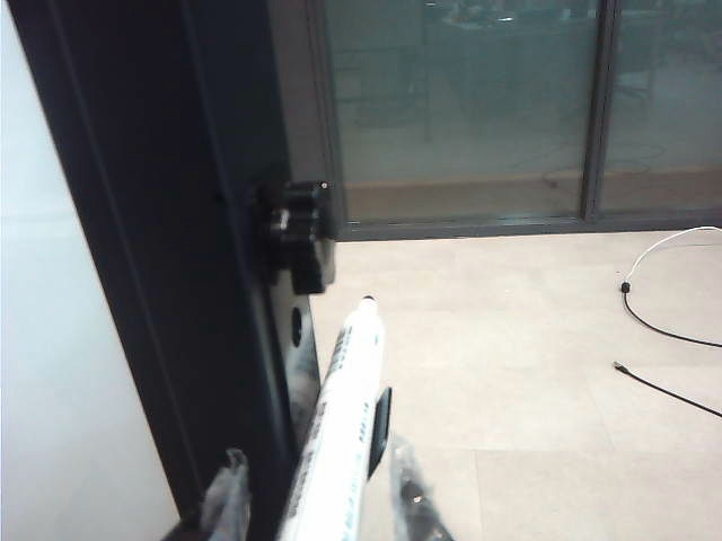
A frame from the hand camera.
pixel (412, 24) camera distance	1.87 meters.
farther object (pixel (601, 140) | pixel (184, 136))	Pixel (601, 140).
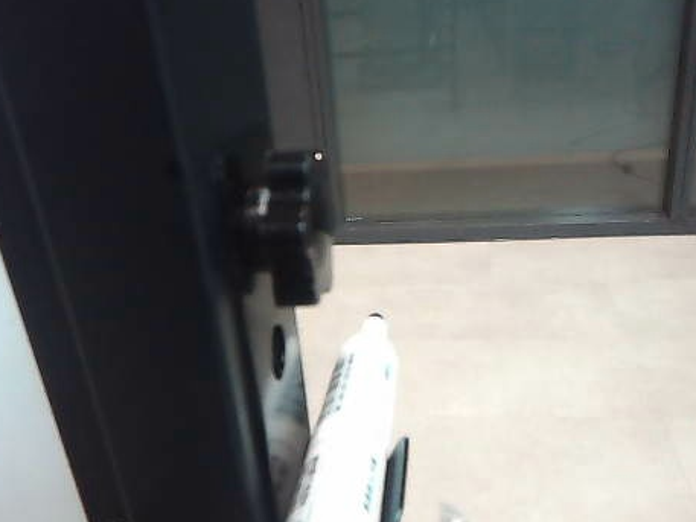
pixel (609, 393) camera distance	1.48 meters.
farther object (pixel (253, 236) | pixel (483, 251))	Pixel (483, 251).
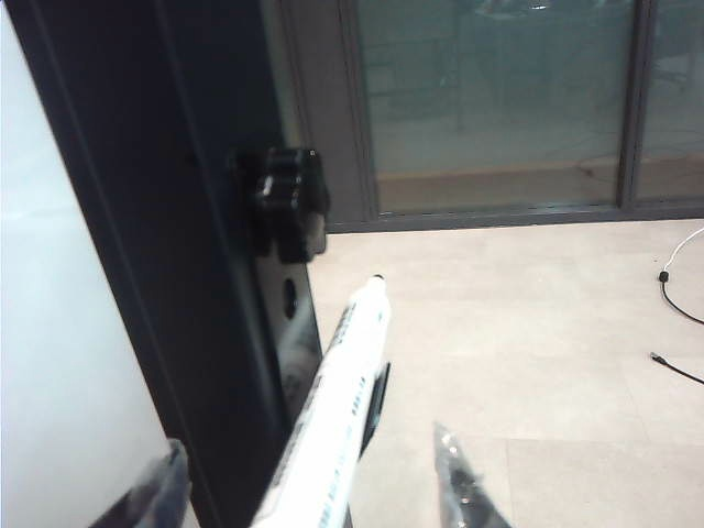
pixel (75, 58) camera distance	0.07 meters.
farther object (pixel (389, 229) | pixel (520, 32))	Pixel (389, 229).
